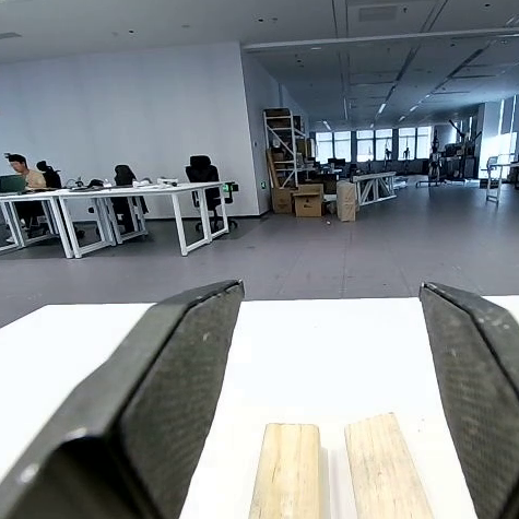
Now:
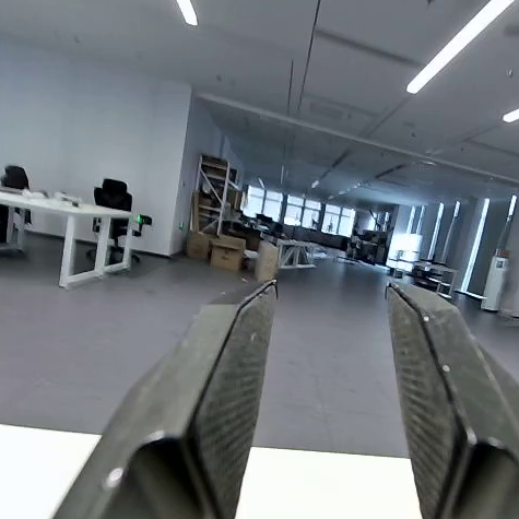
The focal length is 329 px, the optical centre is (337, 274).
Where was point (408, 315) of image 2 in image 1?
on the gripper
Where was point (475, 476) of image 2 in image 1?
on the gripper
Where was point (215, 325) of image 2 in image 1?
on the gripper
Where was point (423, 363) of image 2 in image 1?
on the gripper
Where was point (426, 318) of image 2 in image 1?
on the gripper
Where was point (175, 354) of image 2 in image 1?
on the gripper
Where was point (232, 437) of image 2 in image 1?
on the gripper
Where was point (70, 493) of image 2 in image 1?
on the gripper
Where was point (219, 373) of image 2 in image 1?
on the gripper
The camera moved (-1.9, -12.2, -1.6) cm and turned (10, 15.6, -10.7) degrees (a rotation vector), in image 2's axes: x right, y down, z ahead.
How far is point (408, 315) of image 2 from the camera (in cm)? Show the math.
In image 1: it moves with the camera, so can't triangulate
Depth ≈ 7.6 cm
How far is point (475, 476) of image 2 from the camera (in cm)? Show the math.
In image 1: it moves with the camera, so can't triangulate
Depth ≈ 5.3 cm
